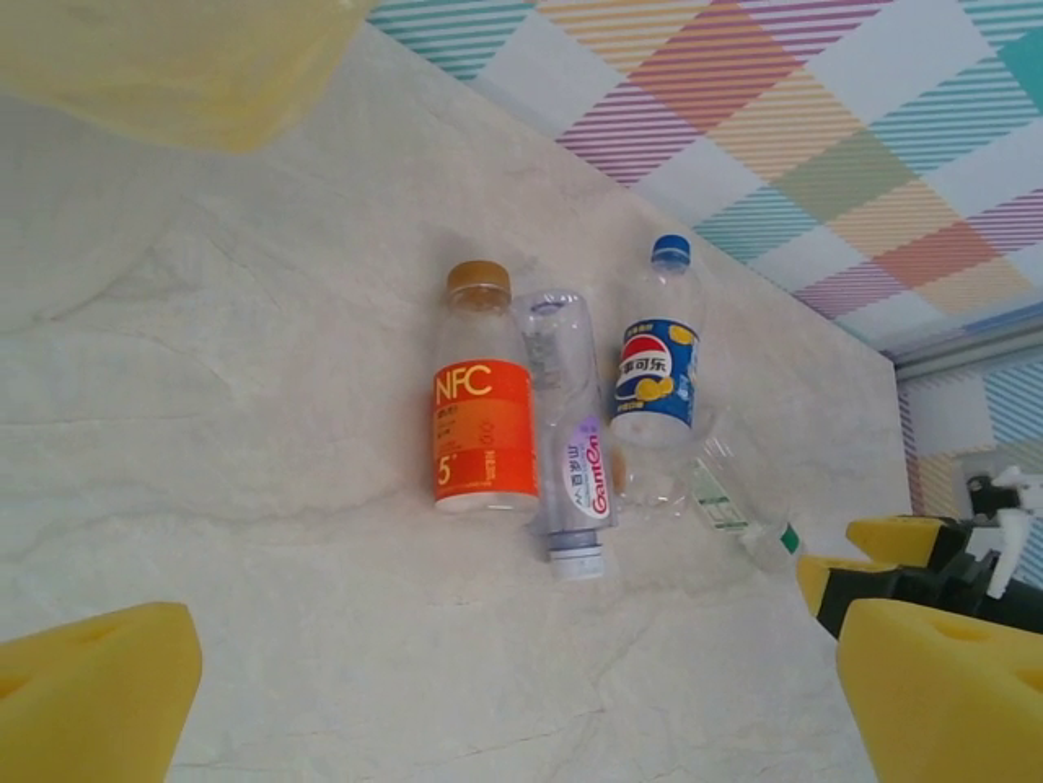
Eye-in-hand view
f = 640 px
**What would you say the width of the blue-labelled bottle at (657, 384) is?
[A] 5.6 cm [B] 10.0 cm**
[A] 5.6 cm

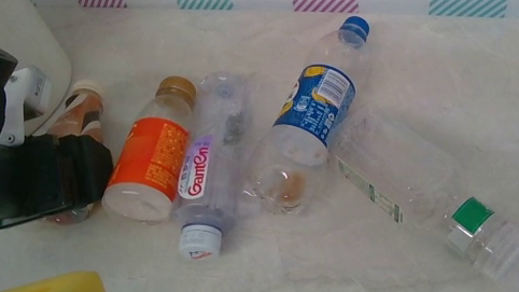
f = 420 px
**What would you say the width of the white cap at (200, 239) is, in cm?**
3.0 cm

